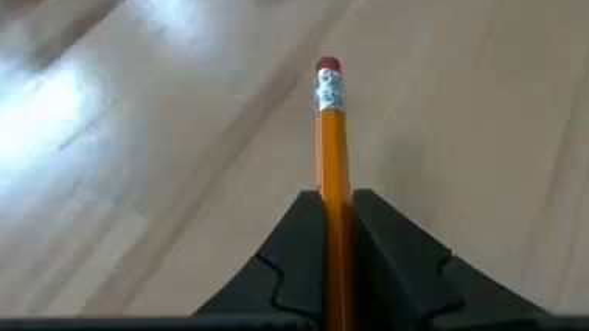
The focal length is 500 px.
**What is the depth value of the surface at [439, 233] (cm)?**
12.6

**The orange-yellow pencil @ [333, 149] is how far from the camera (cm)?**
11.0

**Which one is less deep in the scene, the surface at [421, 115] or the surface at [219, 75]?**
surface at [421, 115]

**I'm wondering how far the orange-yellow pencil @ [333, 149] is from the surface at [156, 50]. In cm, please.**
11.3

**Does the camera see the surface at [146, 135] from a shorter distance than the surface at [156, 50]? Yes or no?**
Yes.

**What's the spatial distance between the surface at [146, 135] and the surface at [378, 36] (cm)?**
8.6

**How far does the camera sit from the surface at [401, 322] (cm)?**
6.9

